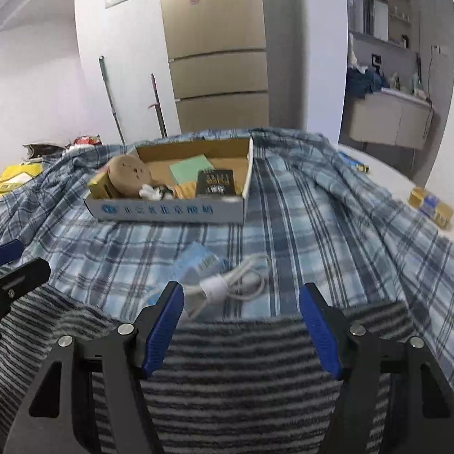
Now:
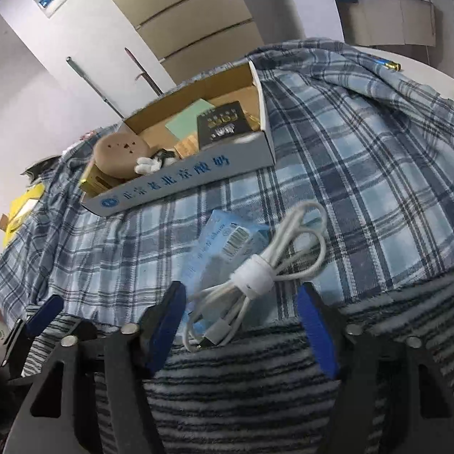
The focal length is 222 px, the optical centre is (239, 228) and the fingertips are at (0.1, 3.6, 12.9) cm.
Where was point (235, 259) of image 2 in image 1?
[203, 275]
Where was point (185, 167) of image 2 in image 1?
[180, 205]
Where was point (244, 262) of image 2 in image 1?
[211, 278]
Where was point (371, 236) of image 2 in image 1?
[298, 284]
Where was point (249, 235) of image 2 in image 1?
[217, 261]
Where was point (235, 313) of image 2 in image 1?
[193, 310]
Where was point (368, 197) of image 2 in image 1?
[303, 259]
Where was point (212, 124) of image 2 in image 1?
[209, 181]
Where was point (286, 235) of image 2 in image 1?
[243, 270]
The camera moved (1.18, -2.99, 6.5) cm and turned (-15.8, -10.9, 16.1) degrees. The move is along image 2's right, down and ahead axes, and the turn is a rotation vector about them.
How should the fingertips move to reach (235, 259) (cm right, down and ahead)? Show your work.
Match in image 1: (203, 275)
Lens distortion: small
With the camera's turn undone = (203, 275) rotated by (15.8, 10.9, -16.1) degrees = (251, 216)
Parallax in y = 216 - 259 = -43 px
Pixels from centre = 216 - 228 = -12 px
Depth = (focal length * move down - pixels from centre * move ahead) / parallax = (222 * (-2.99) - (-12) * 6.5) / (-43) = (-663.78 - (-78)) / (-43) = -585.78 / (-43) = 13.6 cm
Right of the camera = (x - centre x) * depth / focal length = (235 - 239) * 13.6 / 222 = -0.2 cm
Down from the camera = (y - centre y) * depth / focal length = (259 - 228) * 13.6 / 222 = 1.9 cm
From the fingertips = (right, down, depth) - fingertips = (-0.2, 1.9, 13.6) - (0.1, 3.6, 12.9) = (-0.3, -1.7, 0.7) cm
Between the fingers? maybe
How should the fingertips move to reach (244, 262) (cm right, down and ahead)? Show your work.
Match in image 1: (211, 278)
Lens distortion: small
With the camera's turn undone = (211, 278) rotated by (15.8, 10.9, -16.1) degrees = (259, 216)
Parallax in y = 216 - 262 = -46 px
Pixels from centre = 216 - 228 = -12 px
Depth = (focal length * move down - pixels from centre * move ahead) / parallax = (222 * (-2.99) - (-12) * 6.5) / (-46) = (-663.78 - (-78)) / (-46) = -585.78 / (-46) = 12.7 cm
Right of the camera = (x - centre x) * depth / focal length = (244 - 239) * 12.7 / 222 = 0.3 cm
Down from the camera = (y - centre y) * depth / focal length = (262 - 228) * 12.7 / 222 = 1.9 cm
From the fingertips = (right, down, depth) - fingertips = (0.3, 1.9, 12.7) - (0.1, 3.6, 12.9) = (0.2, -1.7, -0.2) cm
Between the fingers? maybe
